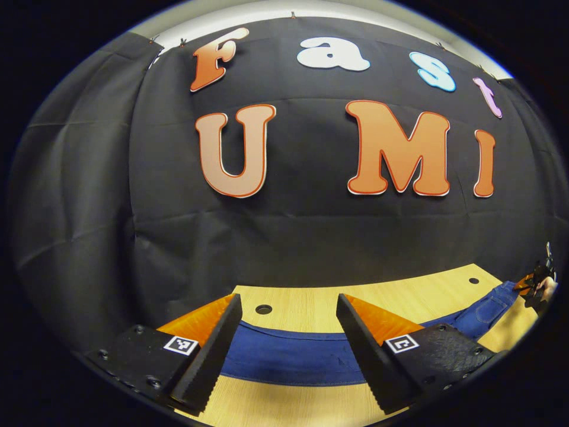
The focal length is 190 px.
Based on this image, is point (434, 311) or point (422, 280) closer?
point (434, 311)

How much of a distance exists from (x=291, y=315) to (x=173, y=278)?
498mm

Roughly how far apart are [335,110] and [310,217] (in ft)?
1.249

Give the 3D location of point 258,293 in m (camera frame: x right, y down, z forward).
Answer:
(-0.100, 0.348, 0.663)

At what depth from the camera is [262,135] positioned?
0.509 metres

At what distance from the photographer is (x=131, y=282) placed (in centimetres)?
52.1

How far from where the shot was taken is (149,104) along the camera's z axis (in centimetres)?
49.5

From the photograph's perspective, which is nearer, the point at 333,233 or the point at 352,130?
the point at 352,130

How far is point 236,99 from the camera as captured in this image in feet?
1.668

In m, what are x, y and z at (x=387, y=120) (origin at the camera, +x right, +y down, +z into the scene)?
(0.305, -0.315, 0.439)

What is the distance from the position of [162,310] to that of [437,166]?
1.225 meters

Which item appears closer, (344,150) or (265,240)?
(344,150)

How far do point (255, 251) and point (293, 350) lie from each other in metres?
0.399

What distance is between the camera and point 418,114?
41.2cm

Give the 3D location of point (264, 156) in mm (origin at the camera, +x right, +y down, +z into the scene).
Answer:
(-59, -188, 526)

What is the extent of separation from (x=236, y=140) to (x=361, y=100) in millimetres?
412

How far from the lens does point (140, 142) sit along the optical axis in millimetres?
519

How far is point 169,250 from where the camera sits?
0.630 metres

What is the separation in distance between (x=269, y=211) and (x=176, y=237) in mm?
375

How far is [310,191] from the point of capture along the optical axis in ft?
1.791

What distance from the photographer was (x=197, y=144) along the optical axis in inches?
22.40
